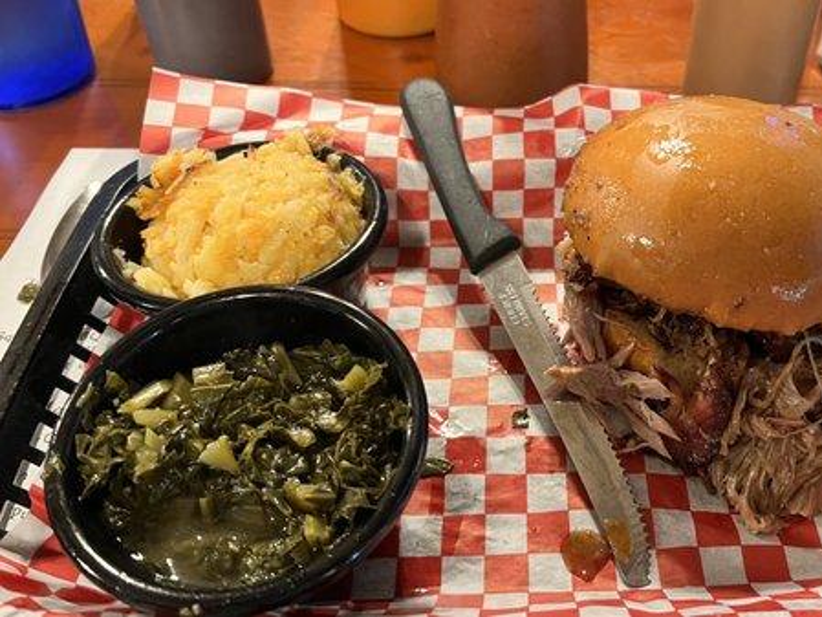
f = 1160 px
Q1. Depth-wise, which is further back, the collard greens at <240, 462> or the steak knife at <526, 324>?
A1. the steak knife

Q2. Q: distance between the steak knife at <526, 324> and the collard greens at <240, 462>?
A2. 0.113 m

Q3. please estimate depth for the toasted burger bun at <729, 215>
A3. 0.359 m

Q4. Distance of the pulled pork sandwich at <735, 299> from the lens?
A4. 0.362 m

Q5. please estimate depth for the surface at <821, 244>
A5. 0.360 m

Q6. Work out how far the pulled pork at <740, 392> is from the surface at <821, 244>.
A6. 0.056 m

